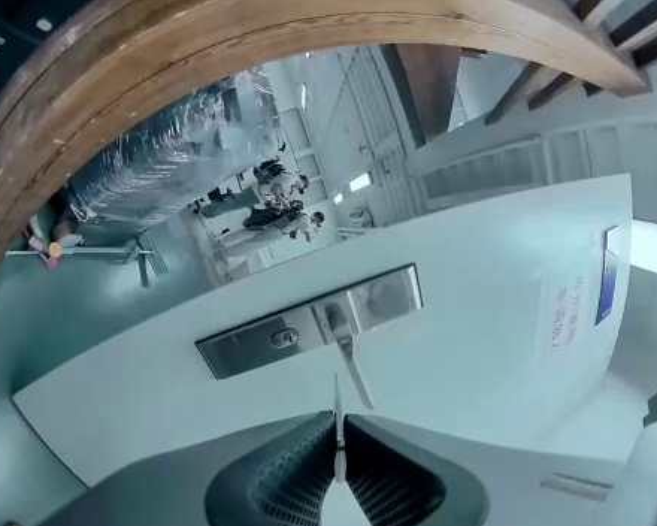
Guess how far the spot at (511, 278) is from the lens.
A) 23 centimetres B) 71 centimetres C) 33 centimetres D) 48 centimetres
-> C
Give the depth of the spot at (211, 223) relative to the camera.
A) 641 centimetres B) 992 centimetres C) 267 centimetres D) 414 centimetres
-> C
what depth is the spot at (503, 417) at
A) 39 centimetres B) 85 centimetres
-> A
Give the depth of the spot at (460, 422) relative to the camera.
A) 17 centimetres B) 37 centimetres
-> B
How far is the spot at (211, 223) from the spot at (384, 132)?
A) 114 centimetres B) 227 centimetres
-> B
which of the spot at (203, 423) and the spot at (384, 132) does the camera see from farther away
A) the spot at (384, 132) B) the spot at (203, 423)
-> A
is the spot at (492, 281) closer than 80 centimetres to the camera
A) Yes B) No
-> A
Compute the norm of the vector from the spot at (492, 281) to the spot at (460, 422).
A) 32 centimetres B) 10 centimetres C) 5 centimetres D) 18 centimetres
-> A
